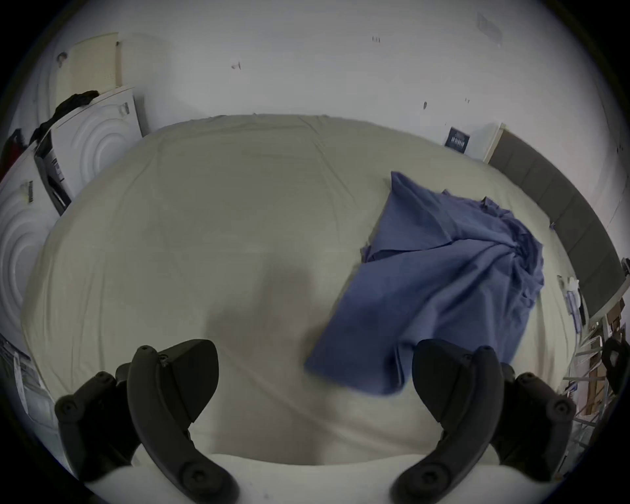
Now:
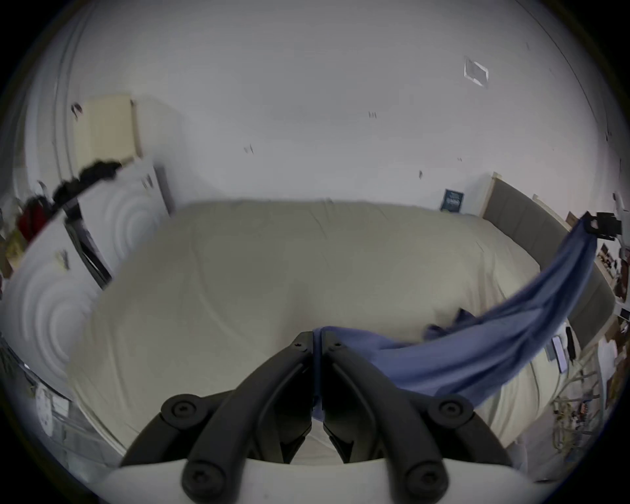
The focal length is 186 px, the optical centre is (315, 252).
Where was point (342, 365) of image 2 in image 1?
on the gripper
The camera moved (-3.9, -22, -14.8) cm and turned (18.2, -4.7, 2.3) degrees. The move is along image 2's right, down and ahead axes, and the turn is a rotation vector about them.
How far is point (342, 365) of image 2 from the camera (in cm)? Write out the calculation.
Match in image 1: it moves with the camera, so can't triangulate
Depth by eye ≈ 7.4 cm
